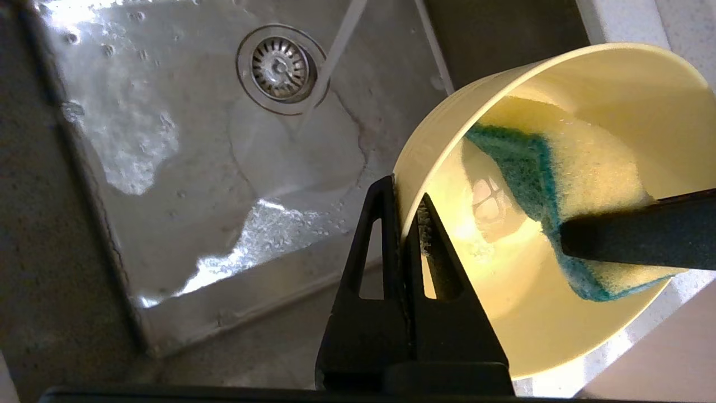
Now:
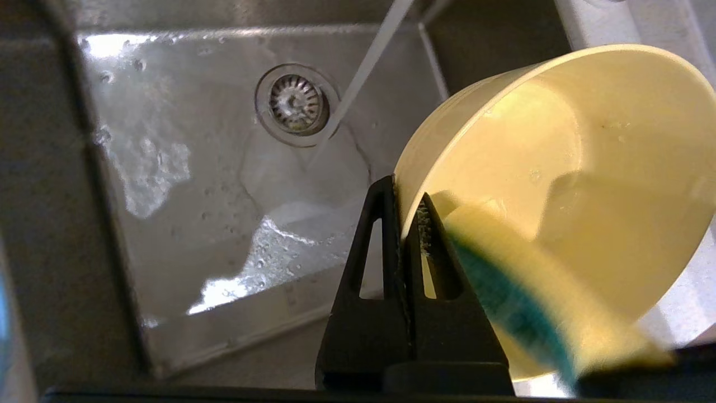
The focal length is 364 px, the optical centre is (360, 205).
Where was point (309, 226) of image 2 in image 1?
[301, 199]
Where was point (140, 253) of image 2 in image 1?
[126, 234]
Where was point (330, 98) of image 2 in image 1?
[316, 61]
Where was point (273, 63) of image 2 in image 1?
[254, 25]
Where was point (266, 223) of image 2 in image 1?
[257, 196]
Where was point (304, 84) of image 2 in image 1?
[288, 47]
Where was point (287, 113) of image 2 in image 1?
[272, 79]
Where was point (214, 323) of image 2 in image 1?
[211, 300]
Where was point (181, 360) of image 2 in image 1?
[178, 339]
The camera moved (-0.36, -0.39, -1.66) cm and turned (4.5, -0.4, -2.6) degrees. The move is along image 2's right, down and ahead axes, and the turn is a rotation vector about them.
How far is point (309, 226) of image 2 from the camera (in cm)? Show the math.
In image 1: (301, 199)
Lens distortion: small
Corrected for the turn = (301, 199) rotated by (-4.5, 0.4, 2.6) degrees = (303, 225)
Parallax in x = 303 - 309 = -6 px, too small to triangulate
Depth by eye ≈ 45.6 cm
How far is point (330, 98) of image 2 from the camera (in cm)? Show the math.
In image 1: (316, 61)
Lens distortion: small
Corrected for the turn = (316, 61) rotated by (-4.5, 0.4, 2.6) degrees = (325, 91)
Parallax in y = 91 - 98 = -7 px, too small to triangulate
Depth by eye ≈ 49.9 cm
